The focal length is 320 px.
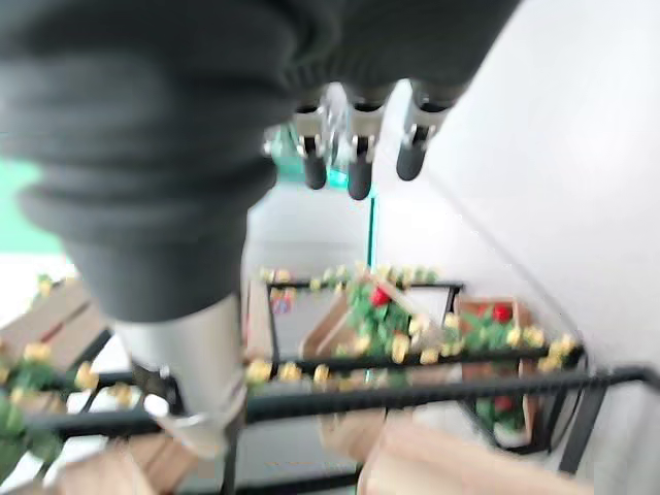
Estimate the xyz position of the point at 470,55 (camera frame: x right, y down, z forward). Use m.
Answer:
(0.042, -0.056, 0.088)

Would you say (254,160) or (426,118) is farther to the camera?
(426,118)

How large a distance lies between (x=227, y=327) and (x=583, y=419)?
883 millimetres

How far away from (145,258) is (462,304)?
1199mm

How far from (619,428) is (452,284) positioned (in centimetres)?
60.7

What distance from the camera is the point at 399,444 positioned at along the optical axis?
502mm

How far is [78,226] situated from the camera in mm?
62

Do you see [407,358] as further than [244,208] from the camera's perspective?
Yes

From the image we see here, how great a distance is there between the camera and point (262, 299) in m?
1.010

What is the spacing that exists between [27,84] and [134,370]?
0.069 metres

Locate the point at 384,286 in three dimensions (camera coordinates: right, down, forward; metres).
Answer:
(0.215, 0.071, 1.008)

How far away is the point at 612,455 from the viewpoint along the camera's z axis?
74.2 centimetres

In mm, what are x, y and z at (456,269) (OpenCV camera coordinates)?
(555, 25, 1279)

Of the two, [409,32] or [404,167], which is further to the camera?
[404,167]

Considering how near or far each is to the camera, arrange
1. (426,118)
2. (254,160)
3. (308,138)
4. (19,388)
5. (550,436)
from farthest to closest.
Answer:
1. (550,436)
2. (19,388)
3. (308,138)
4. (426,118)
5. (254,160)

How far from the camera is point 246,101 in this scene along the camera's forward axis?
2.35 inches

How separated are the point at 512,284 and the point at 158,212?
1.166 meters

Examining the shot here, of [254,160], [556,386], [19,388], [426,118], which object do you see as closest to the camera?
[254,160]

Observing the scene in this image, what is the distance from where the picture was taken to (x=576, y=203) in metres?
0.842

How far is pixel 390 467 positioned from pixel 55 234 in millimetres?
534

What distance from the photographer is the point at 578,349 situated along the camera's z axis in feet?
2.652

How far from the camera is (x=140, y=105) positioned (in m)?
0.051

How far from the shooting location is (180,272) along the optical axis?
2.77 inches
